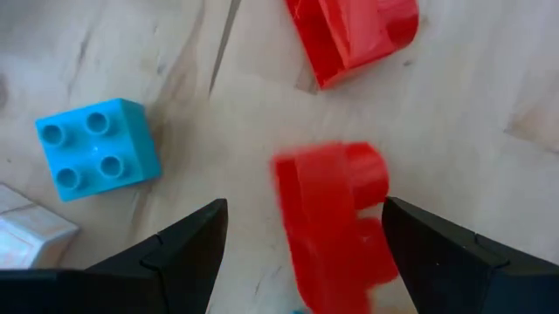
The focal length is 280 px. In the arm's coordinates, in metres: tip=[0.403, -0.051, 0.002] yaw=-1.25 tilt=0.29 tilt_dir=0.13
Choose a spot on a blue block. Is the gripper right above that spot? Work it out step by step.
Blue block: at (96, 149)
Going straight down, the gripper lands at: (308, 209)
Error right in the image ≈ -0.077 m
Error up in the image ≈ 0.023 m
Image right, in the arm's axes = (cos(yaw), sin(yaw)) = (cos(-1.25), sin(-1.25)) = (0.315, -0.949)
Image up, in the arm's axes = (-sin(yaw), cos(yaw)) = (0.949, 0.315)
Move = error right × image right + error up × image up = -0.077 × (0.315, -0.949) + 0.023 × (0.949, 0.315) = (-0.002, 0.080) m
Goal = tip + move = (0.403, -0.051) + (-0.002, 0.080) = (0.401, 0.029) m
Distance to move = √((-0.002)² + 0.080²) = 0.080 m
Lined up (within 0.02 m)? 0.080 ≥ 0.02, so no
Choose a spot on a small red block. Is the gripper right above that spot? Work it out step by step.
Small red block: at (336, 217)
Going straight down, the gripper lands at: (308, 209)
Error right in the image ≈ 0.008 m
Error up in the image ≈ 0.001 m
Image right, in the arm's axes = (cos(yaw), sin(yaw)) = (cos(-1.25), sin(-1.25)) = (0.315, -0.949)
Image up, in the arm's axes = (-sin(yaw), cos(yaw)) = (0.949, 0.315)
Move = error right × image right + error up × image up = 0.008 × (0.315, -0.949) + 0.001 × (0.949, 0.315) = (0.003, -0.007) m
Goal = tip + move = (0.403, -0.051) + (0.003, -0.007) = (0.406, -0.058) m
Distance to move = √(0.003² + (-0.007)²) = 0.008 m
Lined up (within 0.02 m)? 0.008 < 0.02, so yes
